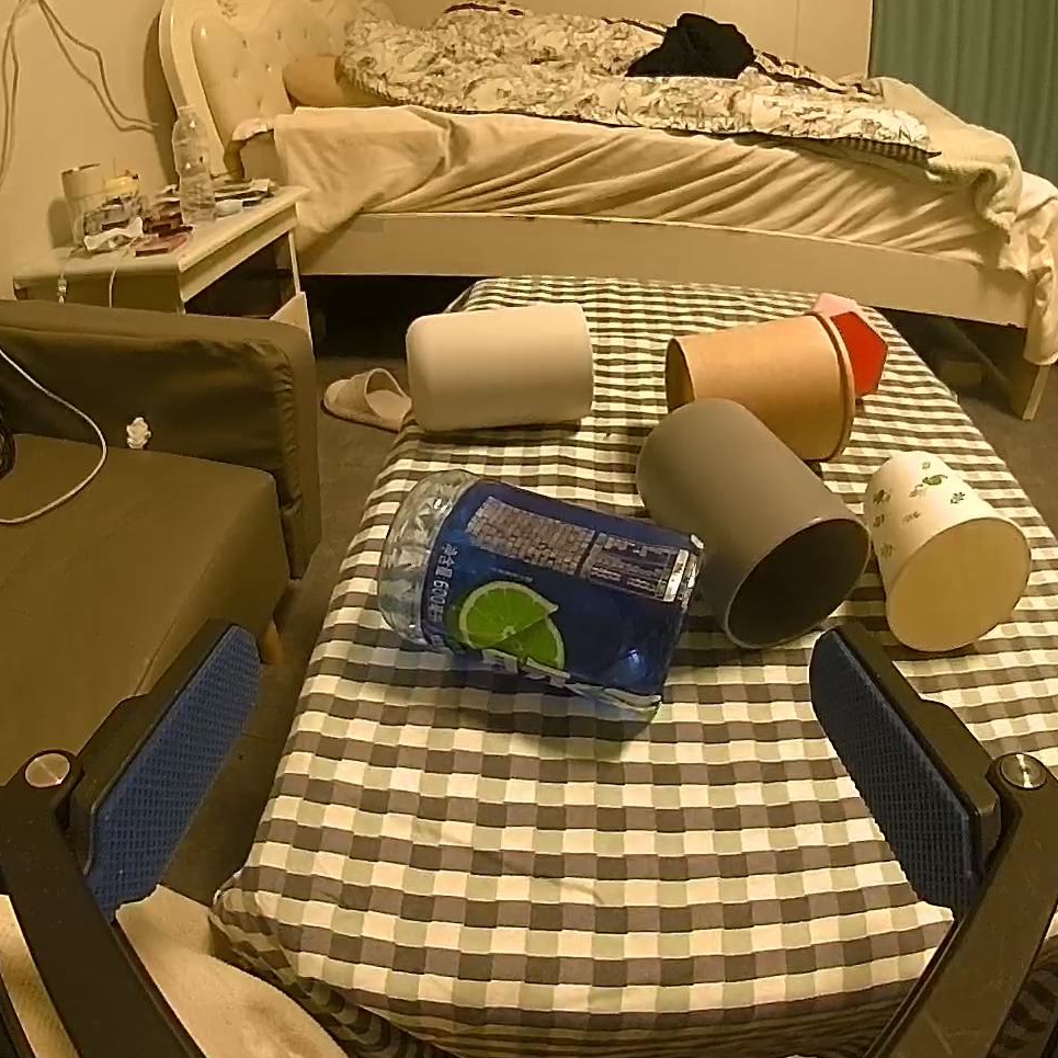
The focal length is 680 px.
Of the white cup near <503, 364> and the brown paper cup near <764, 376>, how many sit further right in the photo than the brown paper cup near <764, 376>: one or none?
None
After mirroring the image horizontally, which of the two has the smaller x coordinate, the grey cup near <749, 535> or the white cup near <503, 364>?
The grey cup
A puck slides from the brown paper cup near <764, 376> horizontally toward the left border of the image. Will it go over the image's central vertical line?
Yes
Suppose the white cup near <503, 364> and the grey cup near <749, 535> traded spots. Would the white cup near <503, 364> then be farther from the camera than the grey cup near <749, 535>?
No
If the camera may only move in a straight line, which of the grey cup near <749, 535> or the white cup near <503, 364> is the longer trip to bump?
The white cup
